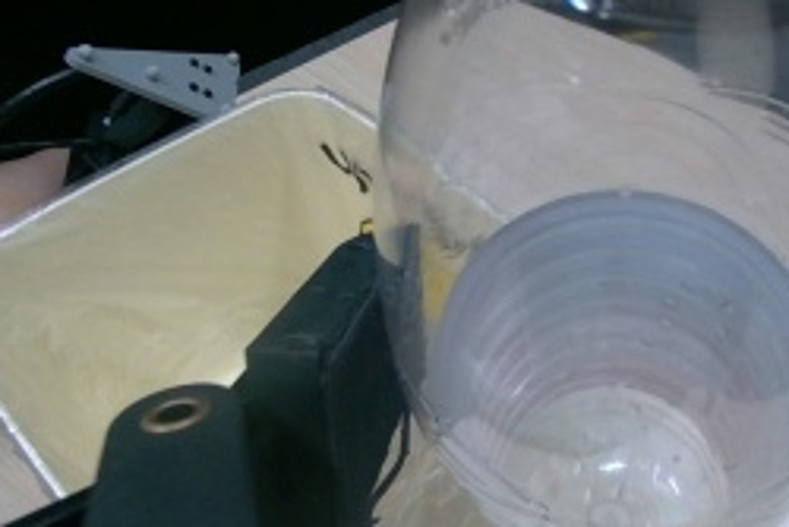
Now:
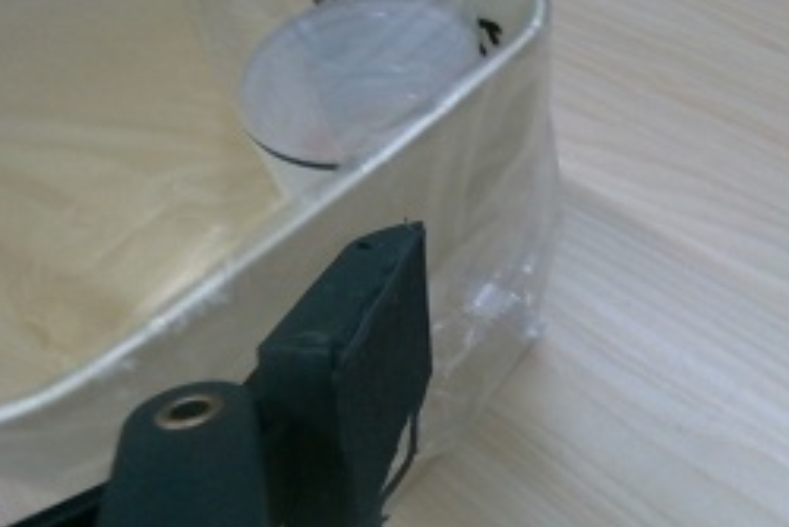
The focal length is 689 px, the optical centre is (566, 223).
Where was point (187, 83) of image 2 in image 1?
[255, 236]
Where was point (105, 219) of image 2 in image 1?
[182, 337]
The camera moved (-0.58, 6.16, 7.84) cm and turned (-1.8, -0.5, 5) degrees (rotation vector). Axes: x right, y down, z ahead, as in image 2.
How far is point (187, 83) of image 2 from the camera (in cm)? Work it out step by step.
In image 1: (255, 236)
Lens distortion: small
With the camera's turn undone = (255, 236) rotated by (1.8, 0.5, -5) degrees = (264, 241)
Shift in y = 241 - 83 = 158 px
Pixels from centre = 241 - 223 = 18 px
Depth = (focal length · move down - pixels from centre · move ahead) / shift = (689 · 6.16 - 18 · 7.84) / 158 = (4244.24 - 141.12) / 158 = 4103.12 / 158 = 26.0 cm
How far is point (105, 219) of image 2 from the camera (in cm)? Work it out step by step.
In image 1: (182, 337)
Lens distortion: small
With the camera's turn undone = (182, 337) rotated by (1.8, 0.5, -5) degrees = (202, 347)
Shift in y = 347 - 219 = 128 px
Pixels from centre = 347 - 223 = 124 px
Depth = (focal length · move down - pixels from centre · move ahead) / shift = (689 · 6.16 - 124 · 7.84) / 128 = (4244.24 - 972.16) / 128 = 3272.08 / 128 = 25.6 cm
